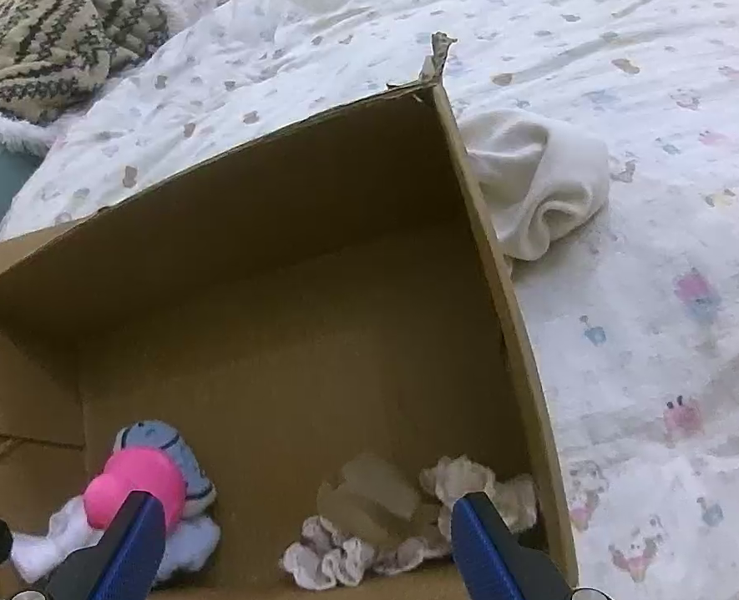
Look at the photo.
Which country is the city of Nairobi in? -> Kenya
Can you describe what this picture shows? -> An open cardboard box sits on a pale fabric printed with small colorful figures. Inside it are a bright pink rounded item, some blue and white soft items, and ruffled beige fabric. A crumpled off-white cloth lies outside the box, and two blue and black gripper fingers reach in from the bottom edge.
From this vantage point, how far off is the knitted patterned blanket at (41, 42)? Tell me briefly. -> Around 67.5 centimeters.
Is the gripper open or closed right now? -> Open
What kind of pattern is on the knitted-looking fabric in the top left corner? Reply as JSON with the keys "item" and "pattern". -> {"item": "knitted-looking fabric", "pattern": "dark zigzag bands on beige"}
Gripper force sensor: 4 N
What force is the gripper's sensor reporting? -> 4 N
